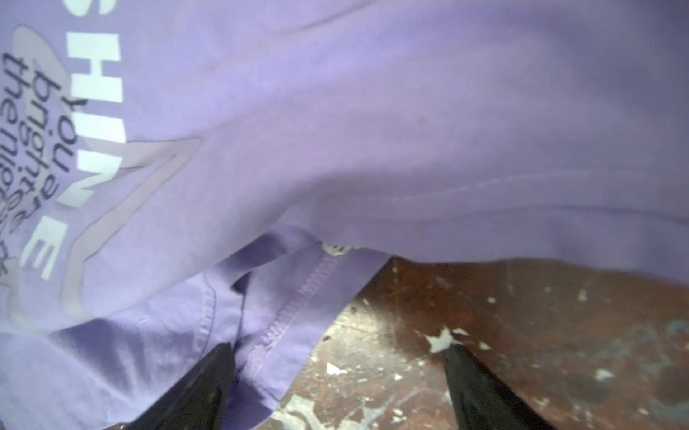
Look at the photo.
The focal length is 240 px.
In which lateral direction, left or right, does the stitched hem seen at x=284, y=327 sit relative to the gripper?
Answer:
left
